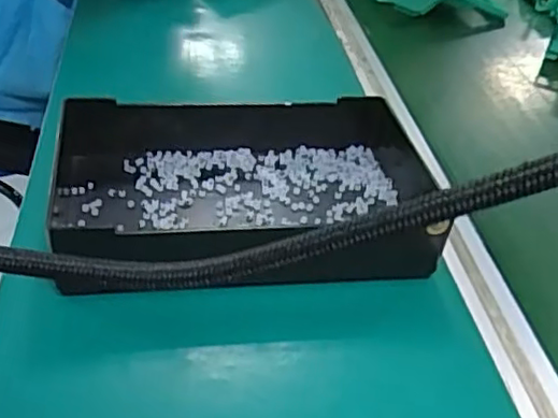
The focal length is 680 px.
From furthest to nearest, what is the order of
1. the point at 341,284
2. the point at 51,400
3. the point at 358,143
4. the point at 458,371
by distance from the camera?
1. the point at 358,143
2. the point at 341,284
3. the point at 458,371
4. the point at 51,400

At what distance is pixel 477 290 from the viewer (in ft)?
1.56

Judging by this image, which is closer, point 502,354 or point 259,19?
point 502,354

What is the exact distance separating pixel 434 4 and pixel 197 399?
2.291 feet

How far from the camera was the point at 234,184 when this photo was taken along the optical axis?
52.6cm

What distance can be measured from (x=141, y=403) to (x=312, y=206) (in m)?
0.21

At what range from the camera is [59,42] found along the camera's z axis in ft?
2.84

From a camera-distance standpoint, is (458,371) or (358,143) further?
(358,143)

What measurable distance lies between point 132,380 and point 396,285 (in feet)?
0.62

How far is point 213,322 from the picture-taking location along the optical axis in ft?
1.38

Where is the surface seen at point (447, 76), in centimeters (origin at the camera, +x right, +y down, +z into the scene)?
(22.9, -18.0, 94.0)

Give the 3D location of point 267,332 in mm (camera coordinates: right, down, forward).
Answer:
(-7, 77, 420)

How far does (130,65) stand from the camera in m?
0.86

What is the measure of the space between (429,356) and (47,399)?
0.741ft

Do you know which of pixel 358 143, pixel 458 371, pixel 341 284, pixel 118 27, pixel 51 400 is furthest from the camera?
pixel 118 27

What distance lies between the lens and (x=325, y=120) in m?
0.57

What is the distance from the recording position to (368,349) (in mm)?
415

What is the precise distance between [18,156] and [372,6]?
0.55m

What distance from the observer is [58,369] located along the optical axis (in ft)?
1.25

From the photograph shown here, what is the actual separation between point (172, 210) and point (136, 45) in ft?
1.40

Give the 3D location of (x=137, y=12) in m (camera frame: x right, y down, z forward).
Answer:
(-0.180, -0.249, 0.858)

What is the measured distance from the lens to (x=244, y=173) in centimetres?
53.9

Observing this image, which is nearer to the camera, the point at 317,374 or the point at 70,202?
the point at 317,374
